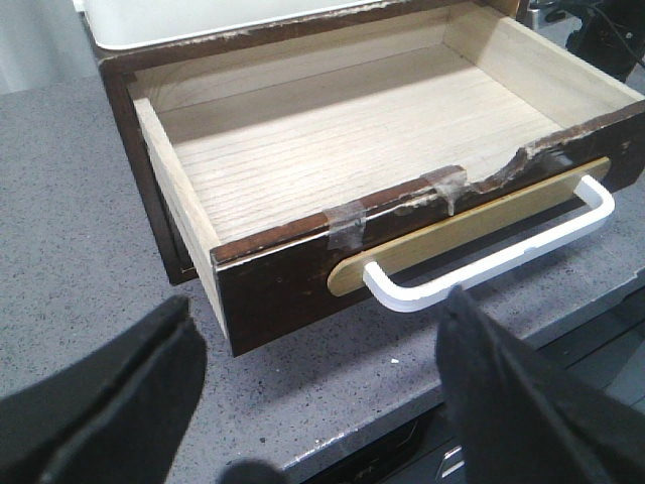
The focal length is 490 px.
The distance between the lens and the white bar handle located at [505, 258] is 0.267 meters.
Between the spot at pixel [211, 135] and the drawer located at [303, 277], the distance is 0.180 meters.
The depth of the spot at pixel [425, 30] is 0.469 meters.
